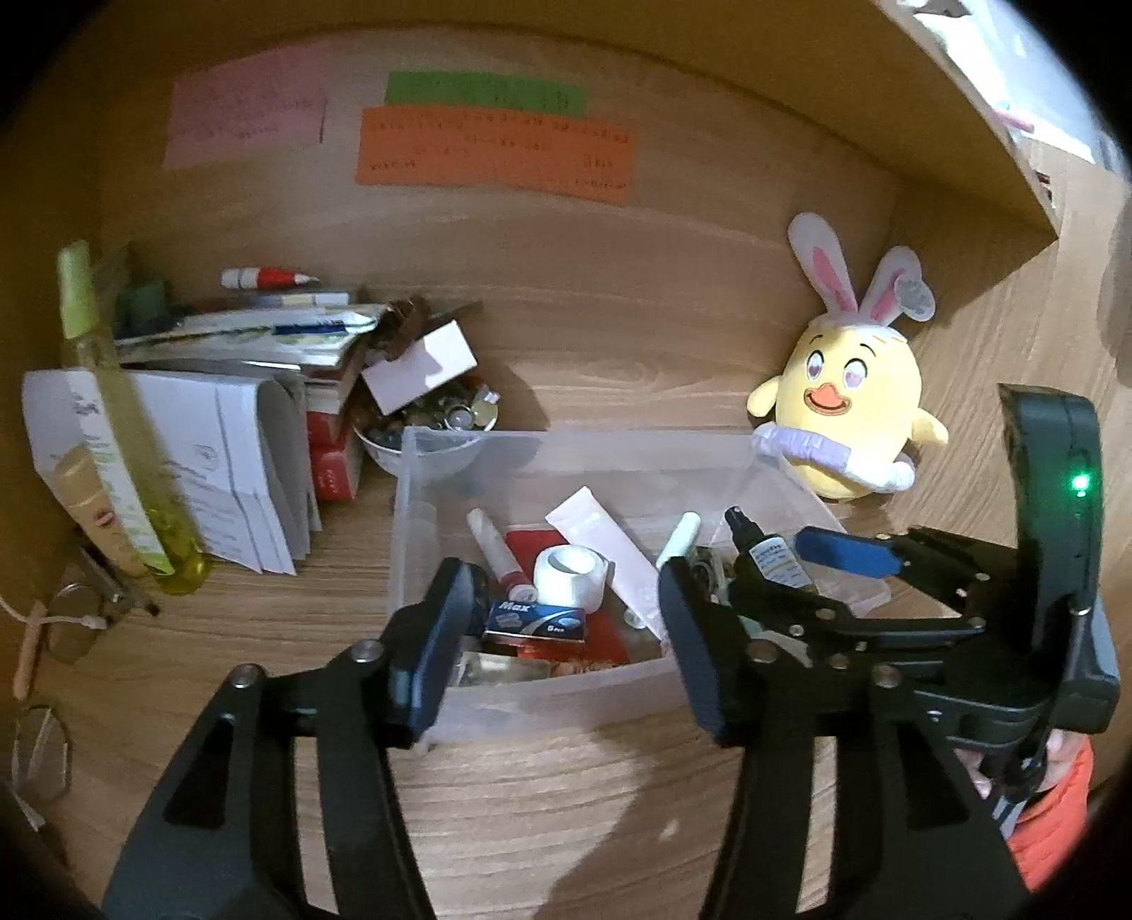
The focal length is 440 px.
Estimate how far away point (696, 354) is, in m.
0.404
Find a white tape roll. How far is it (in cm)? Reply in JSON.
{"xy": [567, 573], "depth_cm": 22.0}
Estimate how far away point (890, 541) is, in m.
0.167
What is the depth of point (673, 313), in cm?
37.2
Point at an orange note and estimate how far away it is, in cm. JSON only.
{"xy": [410, 145], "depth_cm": 23.8}
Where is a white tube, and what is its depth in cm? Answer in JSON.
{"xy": [504, 567], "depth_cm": 23.3}
